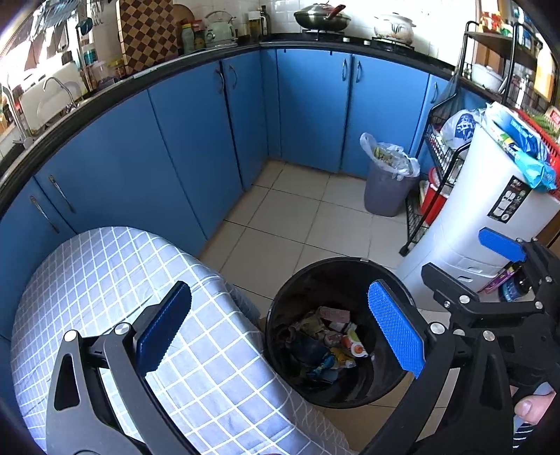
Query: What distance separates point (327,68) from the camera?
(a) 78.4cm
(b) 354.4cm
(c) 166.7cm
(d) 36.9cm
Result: a
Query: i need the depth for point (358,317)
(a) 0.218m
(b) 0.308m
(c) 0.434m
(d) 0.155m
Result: c
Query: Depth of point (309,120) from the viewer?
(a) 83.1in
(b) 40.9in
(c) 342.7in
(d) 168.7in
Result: b
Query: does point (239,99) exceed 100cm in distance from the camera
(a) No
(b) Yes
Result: a
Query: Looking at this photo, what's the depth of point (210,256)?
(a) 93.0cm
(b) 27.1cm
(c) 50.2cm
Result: a
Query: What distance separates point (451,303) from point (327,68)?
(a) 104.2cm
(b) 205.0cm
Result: a
